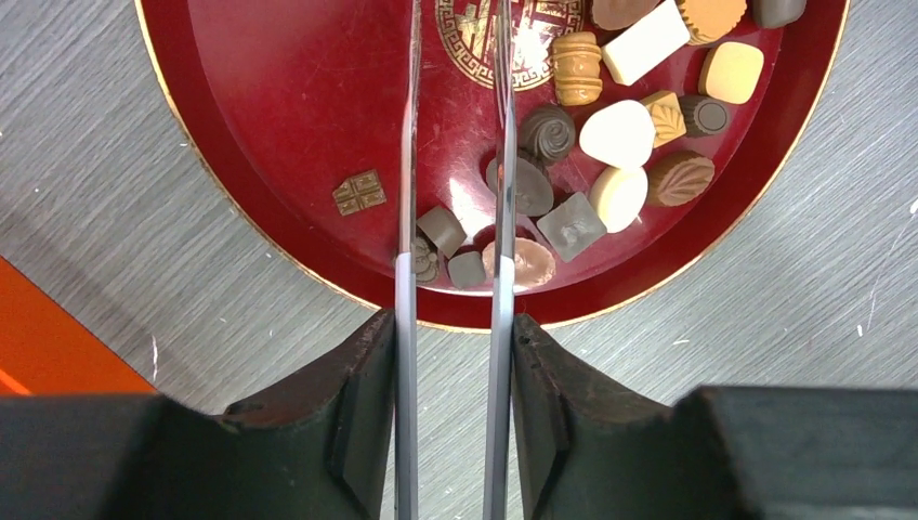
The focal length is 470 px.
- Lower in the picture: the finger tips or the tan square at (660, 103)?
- the finger tips
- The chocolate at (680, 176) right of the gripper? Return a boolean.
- true
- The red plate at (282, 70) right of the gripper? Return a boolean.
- false
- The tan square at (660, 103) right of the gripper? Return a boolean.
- true
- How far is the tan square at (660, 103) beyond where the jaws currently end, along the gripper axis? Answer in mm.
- 116 millimetres
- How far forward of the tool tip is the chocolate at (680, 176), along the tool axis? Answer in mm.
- 100 millimetres
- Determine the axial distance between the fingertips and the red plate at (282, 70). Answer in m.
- 0.119 metres
